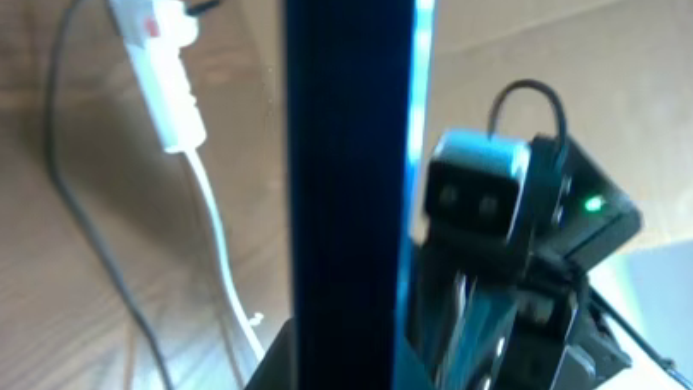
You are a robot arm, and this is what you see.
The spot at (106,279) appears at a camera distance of 43.7 cm.
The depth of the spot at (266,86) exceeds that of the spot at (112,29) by 45.7 cm.
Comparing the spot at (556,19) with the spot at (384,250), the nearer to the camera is the spot at (384,250).
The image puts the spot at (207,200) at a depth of 63.6 cm.
